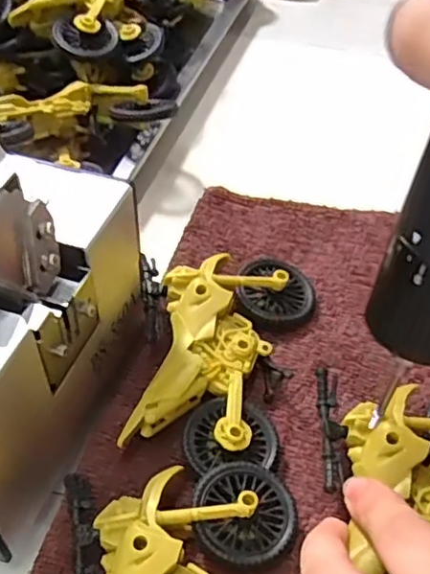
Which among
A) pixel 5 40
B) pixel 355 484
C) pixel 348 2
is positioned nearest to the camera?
pixel 355 484

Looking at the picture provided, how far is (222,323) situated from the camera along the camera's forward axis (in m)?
0.266

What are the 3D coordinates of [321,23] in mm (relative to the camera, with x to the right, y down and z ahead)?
(85, -208, 546)

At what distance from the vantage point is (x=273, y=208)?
0.350 meters

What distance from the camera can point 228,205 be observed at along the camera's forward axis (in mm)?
350

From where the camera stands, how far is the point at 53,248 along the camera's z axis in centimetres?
20.4

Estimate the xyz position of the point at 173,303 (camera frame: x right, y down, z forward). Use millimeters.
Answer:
(-18, 8, 271)

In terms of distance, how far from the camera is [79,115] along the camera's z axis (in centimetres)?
33.5

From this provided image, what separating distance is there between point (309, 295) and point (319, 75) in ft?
0.818

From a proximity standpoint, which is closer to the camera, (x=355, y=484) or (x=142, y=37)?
(x=355, y=484)

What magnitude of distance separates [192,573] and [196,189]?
23.2 cm

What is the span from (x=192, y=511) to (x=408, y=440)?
83 millimetres

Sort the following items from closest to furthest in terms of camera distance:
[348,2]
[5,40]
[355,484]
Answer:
1. [355,484]
2. [5,40]
3. [348,2]

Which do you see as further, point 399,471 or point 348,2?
point 348,2

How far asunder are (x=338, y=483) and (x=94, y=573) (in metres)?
0.092

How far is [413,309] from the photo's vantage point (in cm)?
16.2

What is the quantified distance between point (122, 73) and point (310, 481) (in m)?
0.271

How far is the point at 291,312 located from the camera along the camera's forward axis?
286 millimetres

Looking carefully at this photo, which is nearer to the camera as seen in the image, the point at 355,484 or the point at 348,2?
the point at 355,484

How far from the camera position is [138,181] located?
35.9cm

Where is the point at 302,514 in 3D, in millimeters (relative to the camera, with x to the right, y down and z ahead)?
(33, 86, 223)

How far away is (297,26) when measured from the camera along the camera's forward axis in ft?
1.746

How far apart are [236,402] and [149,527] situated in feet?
0.212
